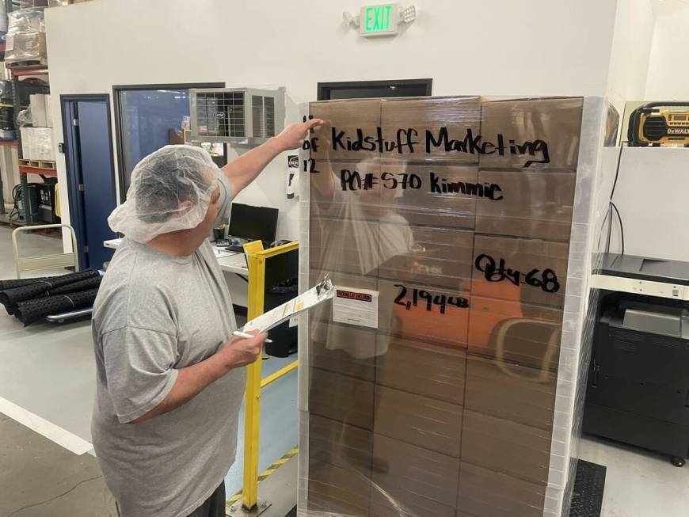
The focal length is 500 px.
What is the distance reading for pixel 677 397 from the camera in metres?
2.63

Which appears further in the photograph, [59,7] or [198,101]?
[59,7]

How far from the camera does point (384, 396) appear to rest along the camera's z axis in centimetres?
161

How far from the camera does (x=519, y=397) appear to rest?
1402 millimetres

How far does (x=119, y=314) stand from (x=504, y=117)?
1.06 m

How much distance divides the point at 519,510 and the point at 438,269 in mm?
738

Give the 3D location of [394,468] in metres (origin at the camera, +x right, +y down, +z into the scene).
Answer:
(0.16, 0.68, 1.64)

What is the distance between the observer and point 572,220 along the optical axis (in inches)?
49.6

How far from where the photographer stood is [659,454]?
2840 mm

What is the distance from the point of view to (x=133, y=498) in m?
1.37

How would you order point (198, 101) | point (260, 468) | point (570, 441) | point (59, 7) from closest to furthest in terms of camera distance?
point (570, 441)
point (260, 468)
point (198, 101)
point (59, 7)

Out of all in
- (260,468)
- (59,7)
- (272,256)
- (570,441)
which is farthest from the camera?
(59,7)

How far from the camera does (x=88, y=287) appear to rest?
4.79 m

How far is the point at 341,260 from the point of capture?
5.27 feet

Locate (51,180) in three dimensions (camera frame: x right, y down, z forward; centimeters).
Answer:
(-476, -128, 818)

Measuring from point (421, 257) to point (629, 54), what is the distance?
8.78 ft

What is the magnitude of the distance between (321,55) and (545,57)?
1.63 meters

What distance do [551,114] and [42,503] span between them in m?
2.64

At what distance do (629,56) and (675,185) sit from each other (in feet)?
2.88

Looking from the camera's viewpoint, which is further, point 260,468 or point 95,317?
point 260,468

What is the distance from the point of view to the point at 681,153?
10.6 feet

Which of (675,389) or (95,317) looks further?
(675,389)

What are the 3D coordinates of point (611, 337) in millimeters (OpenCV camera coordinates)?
(1451, 430, 2730)
